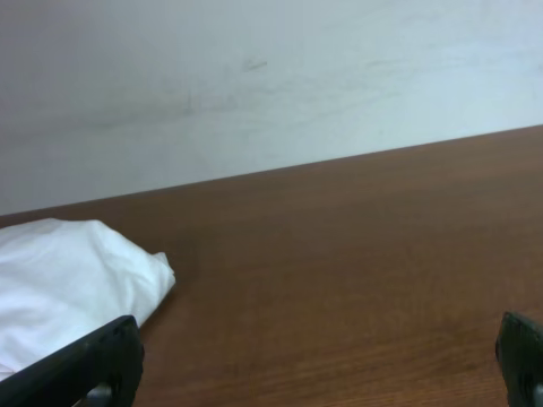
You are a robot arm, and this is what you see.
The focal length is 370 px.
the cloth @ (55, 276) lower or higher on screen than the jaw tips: higher
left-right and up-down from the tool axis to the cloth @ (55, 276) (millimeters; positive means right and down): (-226, 119)
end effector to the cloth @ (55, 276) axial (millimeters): 179
